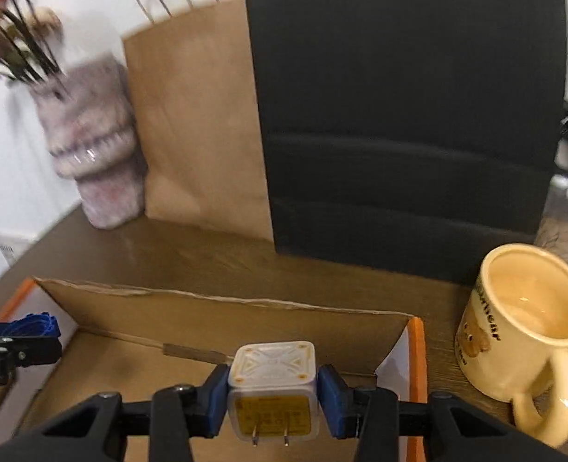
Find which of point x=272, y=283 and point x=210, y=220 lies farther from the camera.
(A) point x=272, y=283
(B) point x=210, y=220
B
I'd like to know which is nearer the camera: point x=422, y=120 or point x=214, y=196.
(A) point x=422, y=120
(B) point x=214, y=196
A
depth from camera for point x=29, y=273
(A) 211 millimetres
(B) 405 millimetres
B
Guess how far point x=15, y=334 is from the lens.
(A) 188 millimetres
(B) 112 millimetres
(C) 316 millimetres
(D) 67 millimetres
A
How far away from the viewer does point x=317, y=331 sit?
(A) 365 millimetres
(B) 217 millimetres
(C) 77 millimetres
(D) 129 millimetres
B
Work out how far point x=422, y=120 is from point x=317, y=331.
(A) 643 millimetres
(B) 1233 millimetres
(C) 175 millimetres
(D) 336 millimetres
C
